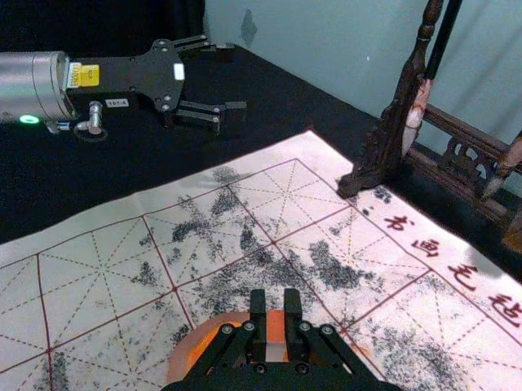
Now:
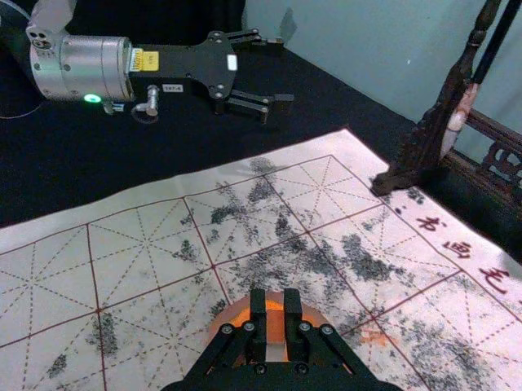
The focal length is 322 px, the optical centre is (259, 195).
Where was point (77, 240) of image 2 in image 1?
[25, 273]
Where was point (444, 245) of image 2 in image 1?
[412, 245]
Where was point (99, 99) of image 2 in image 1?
[37, 120]
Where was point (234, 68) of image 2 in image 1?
[181, 77]
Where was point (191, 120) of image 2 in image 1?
[150, 132]
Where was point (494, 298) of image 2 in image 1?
[464, 296]
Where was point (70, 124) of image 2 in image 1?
[20, 145]
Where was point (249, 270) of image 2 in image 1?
[213, 289]
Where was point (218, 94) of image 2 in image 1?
[165, 107]
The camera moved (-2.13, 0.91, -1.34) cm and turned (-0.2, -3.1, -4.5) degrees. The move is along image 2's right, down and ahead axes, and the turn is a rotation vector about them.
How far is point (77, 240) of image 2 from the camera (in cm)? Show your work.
Same point in image 1: (25, 273)
Lens distortion: small
Corrected for the turn = (25, 273) rotated by (0.2, 3.1, 4.5) degrees = (46, 252)
Shift in x = 46 - 77 = -31 px
Pixels from centre = 46 - 259 = -213 px
Depth = (focal length * move right - pixels from centre * move ahead) / shift = (322 * (-2.13) - (-213) * (-1.34)) / (-31) = (-685.86 - 285.42) / (-31) = -971.28 / (-31) = 31.3 cm
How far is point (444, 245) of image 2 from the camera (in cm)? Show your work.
Same point in image 1: (412, 245)
Lens distortion: small
Corrected for the turn = (412, 245) rotated by (0.2, 3.1, 4.5) degrees = (429, 258)
Shift in x = 429 - 444 = -15 px
Pixels from centre = 429 - 259 = 170 px
Depth = (focal length * move right - pixels from centre * move ahead) / shift = (322 * (-2.13) - 170 * (-1.34)) / (-15) = (-685.86 - (-227.8)) / (-15) = -458.06 / (-15) = 30.5 cm
